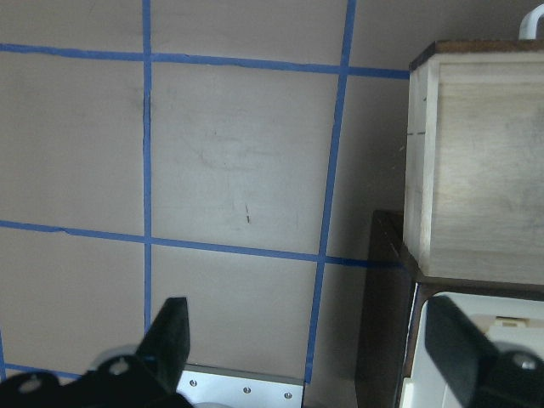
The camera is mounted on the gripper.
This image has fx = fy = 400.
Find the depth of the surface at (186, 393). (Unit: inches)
22.8 in.
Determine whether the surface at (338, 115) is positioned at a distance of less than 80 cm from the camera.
Yes.
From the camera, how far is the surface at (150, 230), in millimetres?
539 mm.
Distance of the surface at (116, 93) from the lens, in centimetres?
49.9 cm.
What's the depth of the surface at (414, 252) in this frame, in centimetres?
34.3 cm.
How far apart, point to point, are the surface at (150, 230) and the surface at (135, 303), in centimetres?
11.3 cm.
